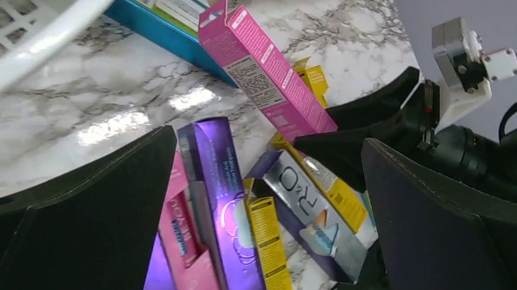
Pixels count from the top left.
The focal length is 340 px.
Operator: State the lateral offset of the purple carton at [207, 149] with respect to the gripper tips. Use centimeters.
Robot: 6.3 cm left to line up with the purple carton at [207, 149].
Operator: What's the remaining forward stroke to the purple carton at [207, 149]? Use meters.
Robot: Close to 0.093 m.
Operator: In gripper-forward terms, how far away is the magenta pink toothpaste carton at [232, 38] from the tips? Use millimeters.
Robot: Around 133 mm forward.
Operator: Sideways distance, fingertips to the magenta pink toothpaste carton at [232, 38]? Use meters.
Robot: It comes to 0.032 m left.
